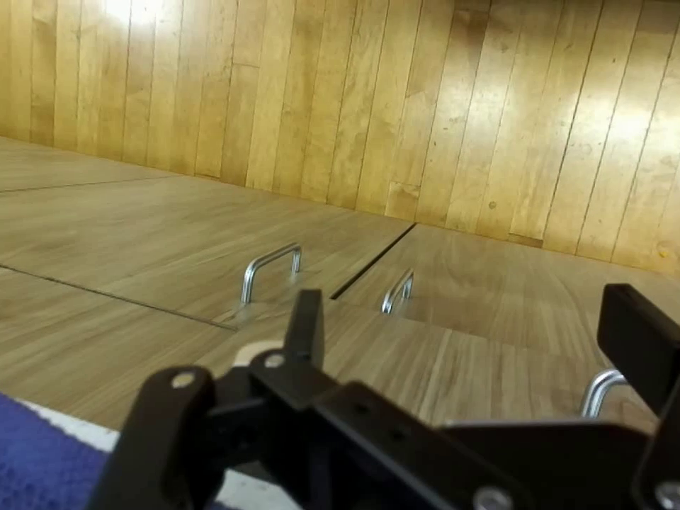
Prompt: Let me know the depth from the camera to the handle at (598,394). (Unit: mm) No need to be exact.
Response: 212

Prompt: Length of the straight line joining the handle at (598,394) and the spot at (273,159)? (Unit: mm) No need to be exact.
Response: 874

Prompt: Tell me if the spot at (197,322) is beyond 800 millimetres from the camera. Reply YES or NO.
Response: NO

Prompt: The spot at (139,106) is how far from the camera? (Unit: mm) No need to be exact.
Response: 1076

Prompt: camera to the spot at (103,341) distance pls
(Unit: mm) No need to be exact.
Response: 306

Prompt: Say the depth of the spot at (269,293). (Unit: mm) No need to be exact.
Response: 423

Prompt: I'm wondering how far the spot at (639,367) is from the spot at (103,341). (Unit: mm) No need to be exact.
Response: 277

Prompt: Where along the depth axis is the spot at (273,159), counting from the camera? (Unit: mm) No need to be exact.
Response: 1016

